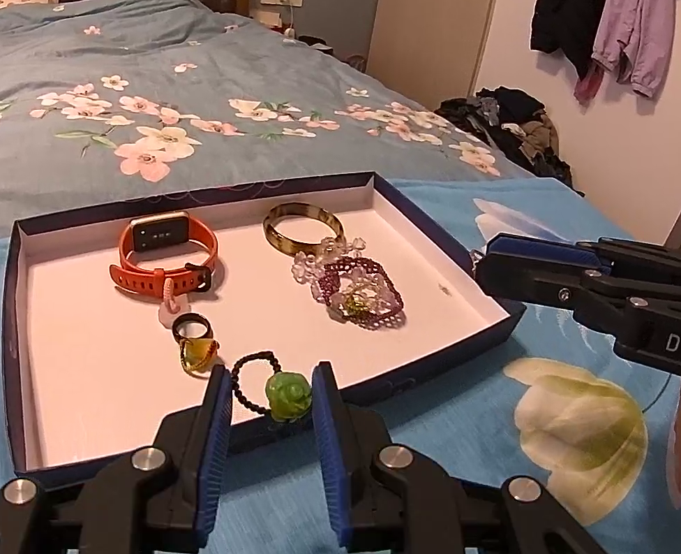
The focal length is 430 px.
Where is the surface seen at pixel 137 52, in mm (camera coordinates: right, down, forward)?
(-591, -687, 1070)

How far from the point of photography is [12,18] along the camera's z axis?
43.96 inches

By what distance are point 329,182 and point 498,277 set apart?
0.217 meters

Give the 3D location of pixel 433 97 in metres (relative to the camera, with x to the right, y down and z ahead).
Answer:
(0.531, -0.954, 2.152)

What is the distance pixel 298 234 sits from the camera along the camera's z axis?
0.327 metres

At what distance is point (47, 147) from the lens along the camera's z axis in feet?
1.406

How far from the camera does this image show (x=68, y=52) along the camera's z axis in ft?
2.914

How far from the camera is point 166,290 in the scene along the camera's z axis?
0.767ft

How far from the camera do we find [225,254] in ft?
0.950

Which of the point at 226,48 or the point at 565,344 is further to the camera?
the point at 226,48

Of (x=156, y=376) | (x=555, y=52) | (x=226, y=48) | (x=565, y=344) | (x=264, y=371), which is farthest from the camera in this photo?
(x=555, y=52)

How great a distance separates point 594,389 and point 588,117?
1.601 metres

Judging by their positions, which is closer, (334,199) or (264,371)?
(264,371)

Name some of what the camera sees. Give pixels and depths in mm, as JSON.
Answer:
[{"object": "orange watch", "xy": [166, 258], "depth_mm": 274}, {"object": "green stone", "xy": [279, 395], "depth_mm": 125}]

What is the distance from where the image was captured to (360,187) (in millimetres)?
374

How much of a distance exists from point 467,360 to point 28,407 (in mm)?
251

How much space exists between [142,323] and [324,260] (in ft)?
0.420

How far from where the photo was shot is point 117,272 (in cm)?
23.3
